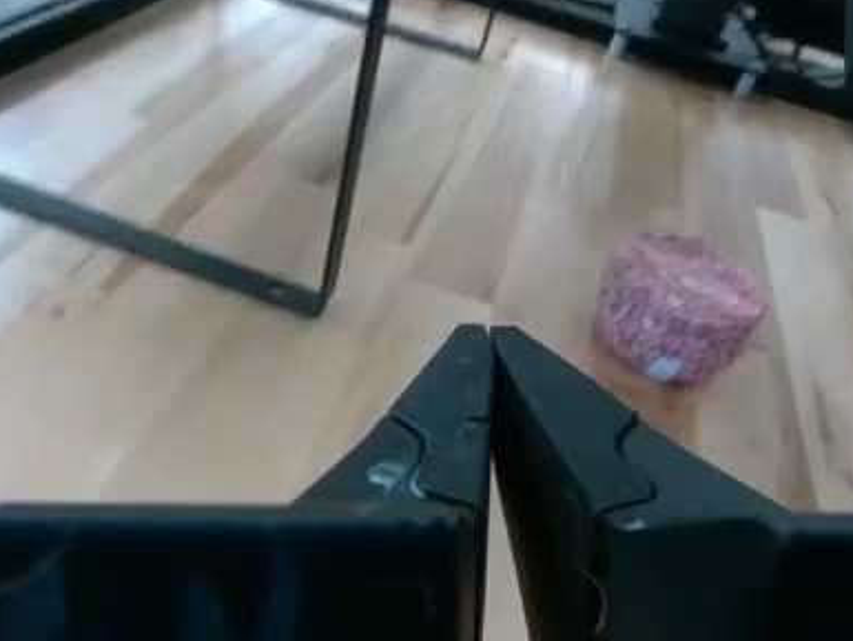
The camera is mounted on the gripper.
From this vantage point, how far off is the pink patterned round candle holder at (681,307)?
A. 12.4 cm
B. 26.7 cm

B. 26.7 cm

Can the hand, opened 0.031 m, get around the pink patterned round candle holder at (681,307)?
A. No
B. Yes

A. No

